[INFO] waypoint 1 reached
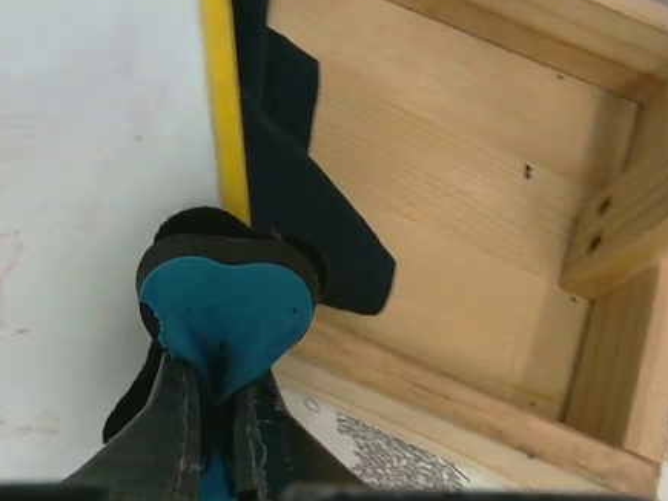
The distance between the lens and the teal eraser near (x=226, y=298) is 11.7 centimeters.
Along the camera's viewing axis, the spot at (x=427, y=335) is 29.7 centimeters out.
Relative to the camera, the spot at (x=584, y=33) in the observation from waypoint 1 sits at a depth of 36.3 centimeters.
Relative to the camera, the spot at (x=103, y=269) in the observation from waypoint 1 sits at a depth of 14.9 centimeters.
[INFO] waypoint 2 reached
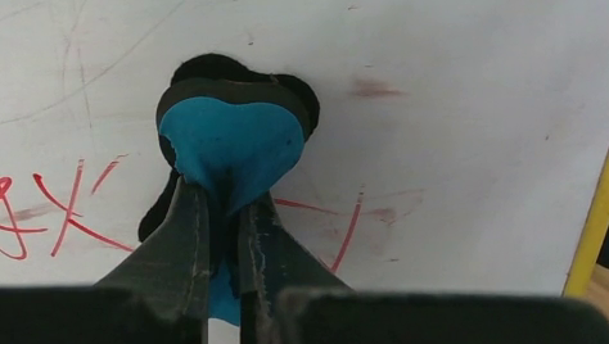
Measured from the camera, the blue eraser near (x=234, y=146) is 11.8 centimeters away.
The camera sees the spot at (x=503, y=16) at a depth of 12.9 centimeters.
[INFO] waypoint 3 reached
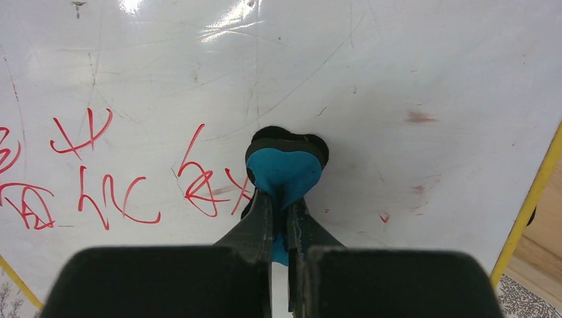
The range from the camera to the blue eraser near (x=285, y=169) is 12.0 centimeters.
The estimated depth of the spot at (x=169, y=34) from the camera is 11.6 centimeters.
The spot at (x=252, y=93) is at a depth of 12.7 centimeters.
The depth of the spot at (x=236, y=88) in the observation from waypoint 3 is 12.6 centimeters.
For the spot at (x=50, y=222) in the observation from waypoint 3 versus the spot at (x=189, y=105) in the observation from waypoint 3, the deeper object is the spot at (x=50, y=222) in the observation from waypoint 3.
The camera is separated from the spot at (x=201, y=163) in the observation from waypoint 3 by 14.8 centimeters.
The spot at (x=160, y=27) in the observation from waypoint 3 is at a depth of 11.5 centimeters.
